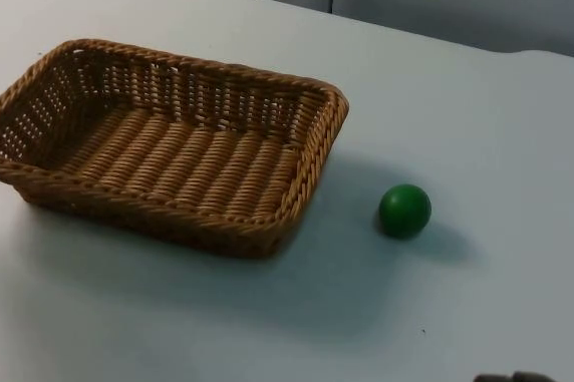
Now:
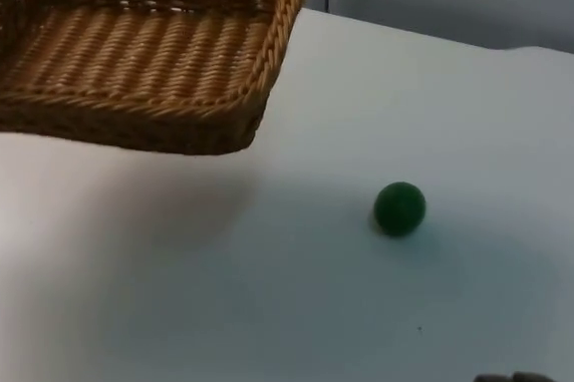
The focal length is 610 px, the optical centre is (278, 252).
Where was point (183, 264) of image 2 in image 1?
[189, 265]
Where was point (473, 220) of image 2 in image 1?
[477, 223]
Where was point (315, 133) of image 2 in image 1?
hidden
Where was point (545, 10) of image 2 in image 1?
[549, 15]
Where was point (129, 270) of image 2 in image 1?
[136, 270]
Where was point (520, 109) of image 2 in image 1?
[524, 114]
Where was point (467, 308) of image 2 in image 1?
[472, 310]
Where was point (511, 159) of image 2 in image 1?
[515, 163]
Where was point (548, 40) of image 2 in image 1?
[551, 45]
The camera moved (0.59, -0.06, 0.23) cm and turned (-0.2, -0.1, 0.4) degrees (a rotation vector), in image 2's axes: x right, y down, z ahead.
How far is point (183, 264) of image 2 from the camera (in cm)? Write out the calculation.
Same point in image 1: (189, 265)
Lens distortion: small
Without the rotation = (189, 265) rotated by (0.2, 0.1, -0.4) degrees = (190, 263)
Parallax in x = 190 - 183 = 7 px, too small to triangulate
Estimated depth: about 50.3 cm
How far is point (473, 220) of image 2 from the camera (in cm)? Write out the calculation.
Same point in image 1: (477, 223)
Lens distortion: small
Without the rotation = (477, 223) rotated by (0.2, 0.1, -0.4) degrees = (478, 219)
Parallax in x = 478 - 473 = 5 px, too small to triangulate
Estimated depth: about 53.5 cm
